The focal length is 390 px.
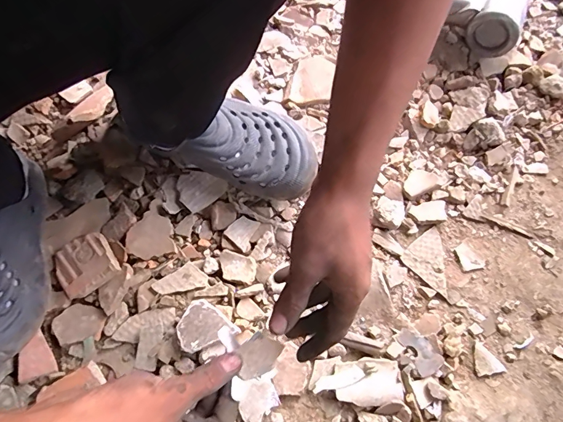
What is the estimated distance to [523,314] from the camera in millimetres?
443

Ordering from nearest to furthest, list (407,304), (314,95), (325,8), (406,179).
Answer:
(407,304)
(406,179)
(314,95)
(325,8)

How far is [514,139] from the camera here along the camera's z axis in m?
0.533

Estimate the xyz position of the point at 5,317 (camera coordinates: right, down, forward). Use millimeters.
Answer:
(-275, 106, 418)

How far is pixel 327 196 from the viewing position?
0.922ft

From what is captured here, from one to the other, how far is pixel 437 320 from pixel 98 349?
15.20 inches

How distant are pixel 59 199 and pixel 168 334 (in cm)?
23.8

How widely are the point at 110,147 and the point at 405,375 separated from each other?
0.454 metres

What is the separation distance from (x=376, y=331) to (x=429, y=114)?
0.312 metres

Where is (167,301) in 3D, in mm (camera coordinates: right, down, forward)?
(-132, 106, 475)

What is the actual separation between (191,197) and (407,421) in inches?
14.26

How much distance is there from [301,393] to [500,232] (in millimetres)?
316

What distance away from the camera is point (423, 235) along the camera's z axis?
0.492 meters

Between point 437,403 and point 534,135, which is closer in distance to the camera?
point 437,403

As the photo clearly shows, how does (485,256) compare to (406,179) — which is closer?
(485,256)

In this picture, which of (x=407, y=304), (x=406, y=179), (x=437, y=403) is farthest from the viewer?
(x=406, y=179)

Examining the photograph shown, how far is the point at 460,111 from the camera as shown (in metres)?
0.552

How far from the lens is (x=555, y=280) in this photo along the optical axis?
0.450m

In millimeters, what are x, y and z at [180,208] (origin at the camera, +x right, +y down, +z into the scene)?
(-129, -3, 520)

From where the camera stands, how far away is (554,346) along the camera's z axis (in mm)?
422

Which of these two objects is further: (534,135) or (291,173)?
(534,135)

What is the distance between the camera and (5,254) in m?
0.440

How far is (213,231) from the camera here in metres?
0.515
